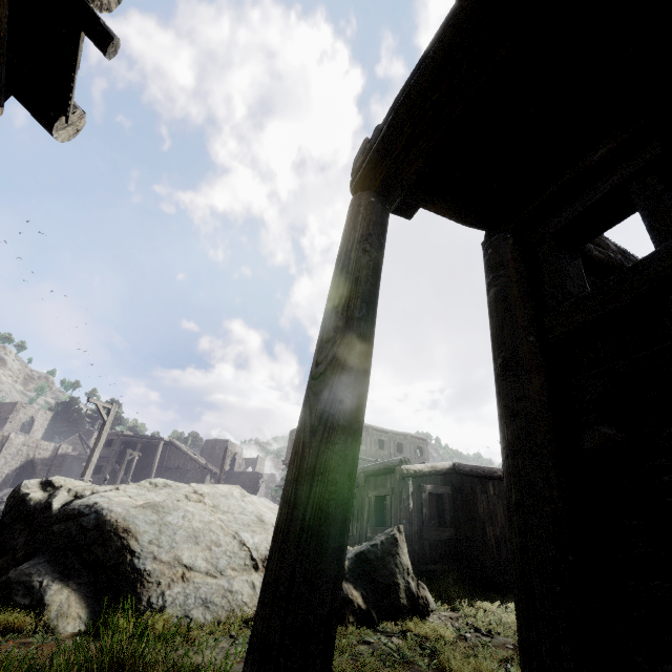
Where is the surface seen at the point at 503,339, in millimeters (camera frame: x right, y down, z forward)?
(1754, 38, 3520)

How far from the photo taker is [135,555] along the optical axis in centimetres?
521

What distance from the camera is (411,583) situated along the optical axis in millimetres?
6137

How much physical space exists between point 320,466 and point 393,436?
3015 centimetres

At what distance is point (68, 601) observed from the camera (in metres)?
4.62

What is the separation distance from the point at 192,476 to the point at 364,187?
4277 centimetres

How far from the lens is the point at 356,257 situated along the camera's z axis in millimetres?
2867

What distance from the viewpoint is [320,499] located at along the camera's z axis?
198 centimetres

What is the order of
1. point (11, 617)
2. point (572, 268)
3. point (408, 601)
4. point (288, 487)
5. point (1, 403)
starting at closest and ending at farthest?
point (288, 487), point (572, 268), point (11, 617), point (408, 601), point (1, 403)

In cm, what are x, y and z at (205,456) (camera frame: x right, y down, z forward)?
(-2063, 1898, 5303)

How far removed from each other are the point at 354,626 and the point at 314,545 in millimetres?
4363

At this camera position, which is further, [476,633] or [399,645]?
[476,633]

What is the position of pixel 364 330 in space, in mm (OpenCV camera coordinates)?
(222, -44, 2582)

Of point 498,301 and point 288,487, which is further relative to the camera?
point 498,301

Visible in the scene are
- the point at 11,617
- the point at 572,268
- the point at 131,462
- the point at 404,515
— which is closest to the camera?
the point at 572,268

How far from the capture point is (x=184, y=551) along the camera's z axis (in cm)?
572

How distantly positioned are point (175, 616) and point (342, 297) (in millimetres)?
5430

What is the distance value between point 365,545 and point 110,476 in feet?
134

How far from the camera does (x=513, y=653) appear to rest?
14.9ft

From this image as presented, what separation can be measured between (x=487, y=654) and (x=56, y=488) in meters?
7.49

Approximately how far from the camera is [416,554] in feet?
31.6

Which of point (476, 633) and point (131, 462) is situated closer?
point (476, 633)

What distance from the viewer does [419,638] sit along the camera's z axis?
4918 mm
